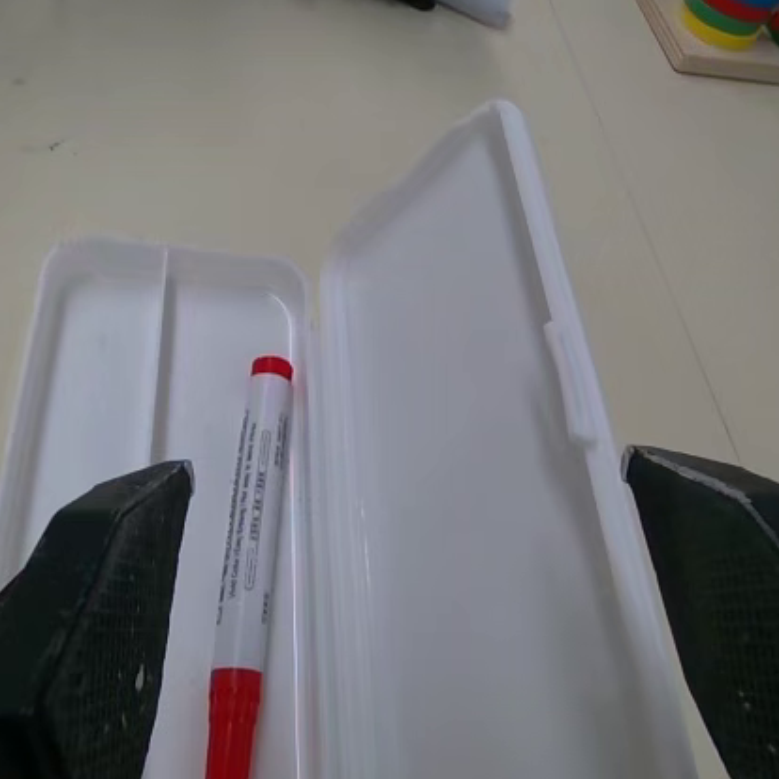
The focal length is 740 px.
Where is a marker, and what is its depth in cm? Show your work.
Location: (243, 610)
Edges: (222, 581), (269, 586)
Size in the image = sqrt((269 - 222)^2 + (586 - 581)^2) = 47 px
Physical size: about 1.3 cm
Distance from the camera = focal length * physical size / size in the image = 740 * 1.3 / 47 = 20.5 cm
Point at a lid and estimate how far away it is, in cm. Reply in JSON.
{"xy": [503, 693], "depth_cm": 14.8}
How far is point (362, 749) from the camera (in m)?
0.190
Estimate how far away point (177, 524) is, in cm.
9.9
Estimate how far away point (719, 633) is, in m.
0.078
